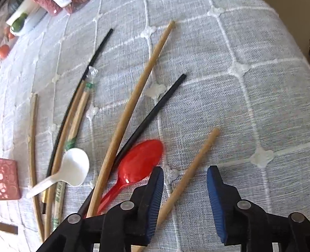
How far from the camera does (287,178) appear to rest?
0.097 meters

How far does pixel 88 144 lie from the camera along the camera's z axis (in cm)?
17.3

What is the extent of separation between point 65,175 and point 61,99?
94 millimetres

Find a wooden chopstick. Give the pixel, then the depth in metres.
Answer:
(194, 165), 0.126 metres

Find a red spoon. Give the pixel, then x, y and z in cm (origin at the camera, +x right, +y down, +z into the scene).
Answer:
(138,163), at (-1.3, 2.9, 14.0)

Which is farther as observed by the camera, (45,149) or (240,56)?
(45,149)

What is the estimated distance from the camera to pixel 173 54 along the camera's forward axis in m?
0.153

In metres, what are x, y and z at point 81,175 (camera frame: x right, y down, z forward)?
(-0.075, 0.048, 0.166)

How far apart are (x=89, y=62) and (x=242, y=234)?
8.25 inches

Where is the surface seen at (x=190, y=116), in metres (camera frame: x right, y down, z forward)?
(0.027, -0.008, 0.137)

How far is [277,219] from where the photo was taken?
60 mm

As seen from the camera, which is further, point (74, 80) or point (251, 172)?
point (74, 80)

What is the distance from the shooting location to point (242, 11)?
0.437 ft

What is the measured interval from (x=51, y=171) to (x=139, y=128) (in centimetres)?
13.2

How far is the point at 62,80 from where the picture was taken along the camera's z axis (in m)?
0.213

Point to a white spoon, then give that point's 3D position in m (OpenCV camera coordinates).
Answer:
(67, 171), at (-0.093, 0.047, 0.171)

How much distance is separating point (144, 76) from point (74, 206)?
0.502 feet

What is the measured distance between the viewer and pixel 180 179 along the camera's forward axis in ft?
0.430

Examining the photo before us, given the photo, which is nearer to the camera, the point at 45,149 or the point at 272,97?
the point at 272,97

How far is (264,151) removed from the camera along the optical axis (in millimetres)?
108
